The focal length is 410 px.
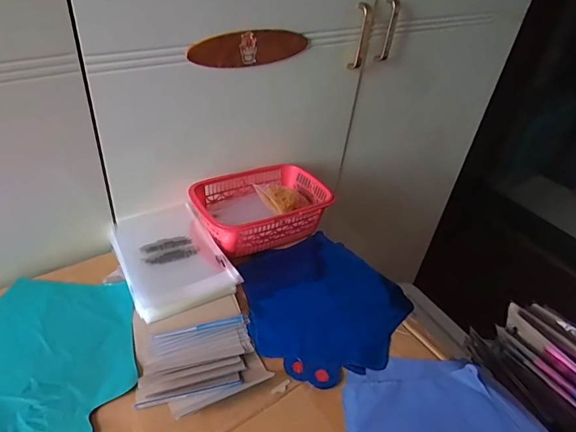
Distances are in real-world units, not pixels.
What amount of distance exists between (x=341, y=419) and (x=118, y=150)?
0.492m

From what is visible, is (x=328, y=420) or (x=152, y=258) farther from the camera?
(x=152, y=258)

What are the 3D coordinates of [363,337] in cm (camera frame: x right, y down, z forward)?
(9.8, 16.0, 54.9)

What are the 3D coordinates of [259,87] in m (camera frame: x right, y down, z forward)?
(-0.051, -0.227, 0.707)

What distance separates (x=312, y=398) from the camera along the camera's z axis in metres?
0.464

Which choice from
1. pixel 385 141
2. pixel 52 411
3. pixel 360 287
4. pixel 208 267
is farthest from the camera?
pixel 385 141

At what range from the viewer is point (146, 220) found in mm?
649

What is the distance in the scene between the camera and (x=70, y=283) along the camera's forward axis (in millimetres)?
563

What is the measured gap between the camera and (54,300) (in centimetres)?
53.8

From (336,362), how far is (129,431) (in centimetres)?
24.5

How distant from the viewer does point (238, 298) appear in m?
0.571

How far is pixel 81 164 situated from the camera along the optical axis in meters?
0.682

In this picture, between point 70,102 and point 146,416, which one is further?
point 70,102

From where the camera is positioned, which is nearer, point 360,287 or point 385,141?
point 360,287

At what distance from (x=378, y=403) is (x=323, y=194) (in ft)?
1.105

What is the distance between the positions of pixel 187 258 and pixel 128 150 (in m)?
0.204

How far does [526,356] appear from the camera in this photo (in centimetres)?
64.4

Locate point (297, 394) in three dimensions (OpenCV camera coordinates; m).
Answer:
(0.010, 0.201, 0.465)

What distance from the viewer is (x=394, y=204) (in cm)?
140.5

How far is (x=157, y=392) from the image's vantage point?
436 millimetres

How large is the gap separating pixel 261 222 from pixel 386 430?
302 millimetres

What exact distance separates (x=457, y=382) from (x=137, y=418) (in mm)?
373

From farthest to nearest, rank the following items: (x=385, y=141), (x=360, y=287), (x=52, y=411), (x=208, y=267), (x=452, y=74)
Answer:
(x=385, y=141), (x=452, y=74), (x=360, y=287), (x=208, y=267), (x=52, y=411)
